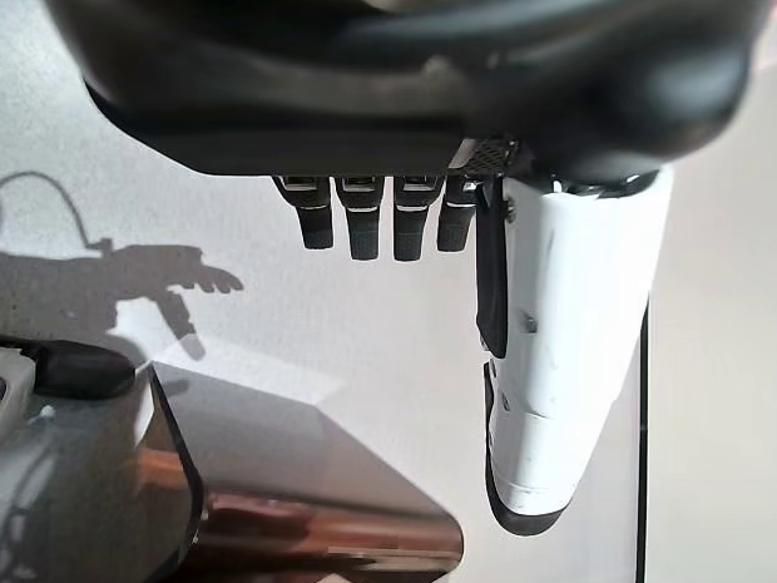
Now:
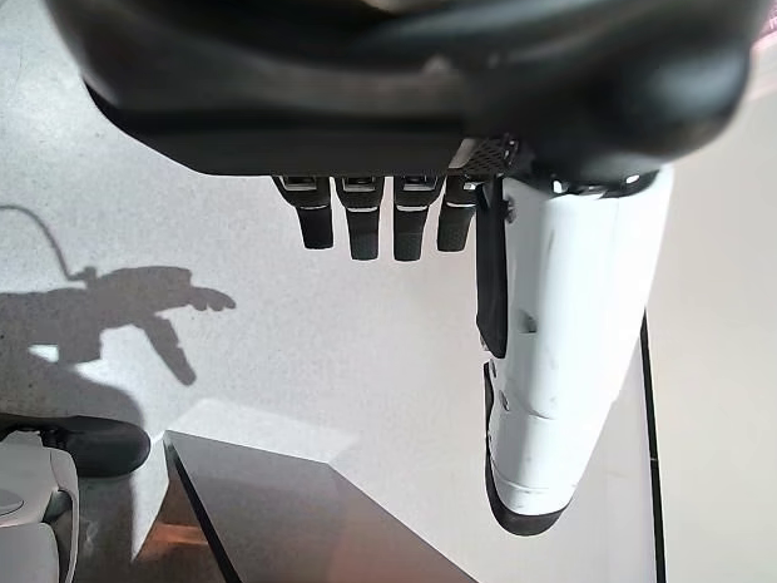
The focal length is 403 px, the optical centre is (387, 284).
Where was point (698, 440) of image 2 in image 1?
[692, 412]
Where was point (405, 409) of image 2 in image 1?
[395, 360]
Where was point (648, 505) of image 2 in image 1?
[636, 473]
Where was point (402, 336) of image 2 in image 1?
[396, 289]
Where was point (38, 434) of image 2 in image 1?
[18, 350]
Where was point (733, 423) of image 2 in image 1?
[728, 396]
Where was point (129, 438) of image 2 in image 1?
[112, 364]
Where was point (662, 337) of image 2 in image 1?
[664, 310]
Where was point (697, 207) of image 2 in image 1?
[713, 178]
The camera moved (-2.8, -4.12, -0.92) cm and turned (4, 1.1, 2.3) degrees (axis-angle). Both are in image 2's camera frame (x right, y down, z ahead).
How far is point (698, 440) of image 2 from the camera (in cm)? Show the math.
In image 1: (692, 412)
Lens distortion: small
With the camera's turn undone = (692, 412) rotated by (-4, -1.1, -2.3) degrees = (693, 429)
Disparity in y = 429 - 440 = -11 px
Pixels from centre = 429 - 284 = 145 px
Depth = (focal length · move down - pixels from centre · move ahead) / disparity = (403 · (-4.12) - 145 · (-0.92)) / (-11) = (-1660.36 - (-133.4)) / (-11) = -1526.96 / (-11) = 138.8 cm
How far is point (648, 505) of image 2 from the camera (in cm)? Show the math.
In image 1: (636, 473)
Lens distortion: small
With the camera's turn undone = (636, 473) rotated by (-4, -1.1, -2.3) degrees = (642, 496)
Disparity in y = 496 - 505 = -9 px, too small to triangulate
Depth by eye ≈ 148.3 cm
